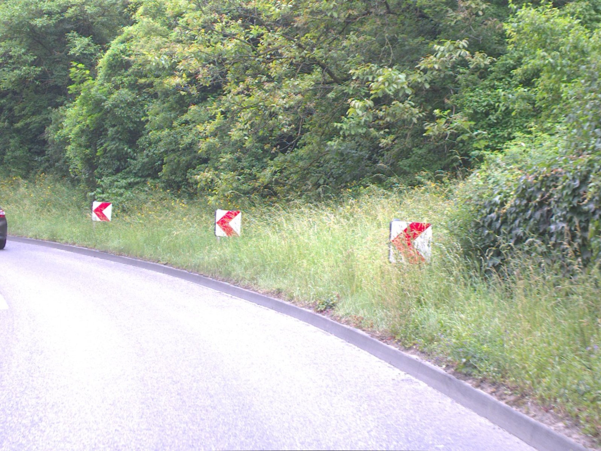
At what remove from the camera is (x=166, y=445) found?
8.20 meters

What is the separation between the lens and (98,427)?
882 centimetres

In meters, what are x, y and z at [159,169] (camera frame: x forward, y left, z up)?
(38.35, 4.20, 1.66)

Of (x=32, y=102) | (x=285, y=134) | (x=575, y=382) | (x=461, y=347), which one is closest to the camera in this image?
(x=575, y=382)

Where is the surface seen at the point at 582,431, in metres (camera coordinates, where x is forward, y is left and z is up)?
(7.60, -1.67, -1.21)

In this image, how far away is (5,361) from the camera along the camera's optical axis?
1218cm

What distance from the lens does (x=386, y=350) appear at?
41.0ft

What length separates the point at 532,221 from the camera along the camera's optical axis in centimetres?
1248

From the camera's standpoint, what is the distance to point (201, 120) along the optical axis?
32867mm

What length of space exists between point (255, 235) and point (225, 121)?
8358mm

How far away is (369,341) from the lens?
1323cm

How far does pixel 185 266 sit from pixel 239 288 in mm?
4742

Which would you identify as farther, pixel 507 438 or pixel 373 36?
pixel 373 36

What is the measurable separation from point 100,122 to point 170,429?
3123 cm

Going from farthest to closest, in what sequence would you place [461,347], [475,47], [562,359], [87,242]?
[87,242] > [475,47] > [461,347] > [562,359]

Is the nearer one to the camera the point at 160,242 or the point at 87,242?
the point at 160,242

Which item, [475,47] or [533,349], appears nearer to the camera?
[533,349]

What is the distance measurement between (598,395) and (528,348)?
1.58 meters

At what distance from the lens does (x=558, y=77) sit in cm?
1887

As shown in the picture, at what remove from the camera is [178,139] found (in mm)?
32989

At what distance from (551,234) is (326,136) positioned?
1814 centimetres

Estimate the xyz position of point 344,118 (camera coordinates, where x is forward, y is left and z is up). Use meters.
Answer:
(29.45, -1.01, 2.42)

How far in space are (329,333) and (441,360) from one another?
4607 mm
